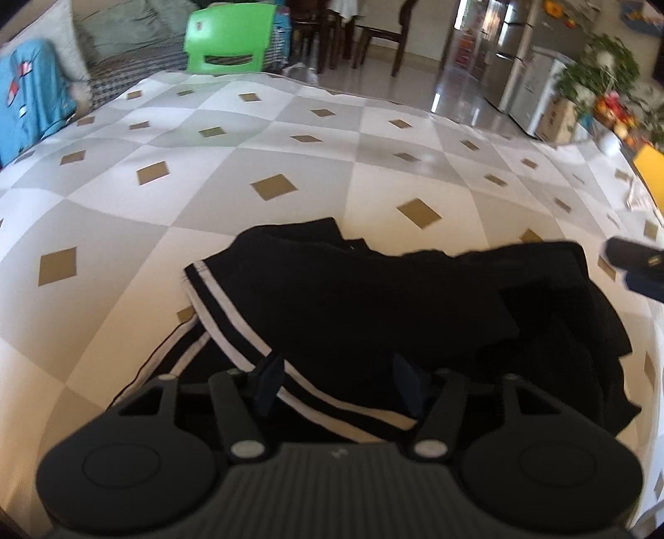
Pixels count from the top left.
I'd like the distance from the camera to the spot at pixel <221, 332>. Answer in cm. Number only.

19.1

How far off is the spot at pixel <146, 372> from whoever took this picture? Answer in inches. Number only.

6.9

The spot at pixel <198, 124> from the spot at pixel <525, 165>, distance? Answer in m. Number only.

0.714

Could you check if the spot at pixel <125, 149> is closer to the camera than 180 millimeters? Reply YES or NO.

NO

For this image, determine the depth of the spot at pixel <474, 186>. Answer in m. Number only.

0.422

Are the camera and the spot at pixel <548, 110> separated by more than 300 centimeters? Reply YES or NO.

NO

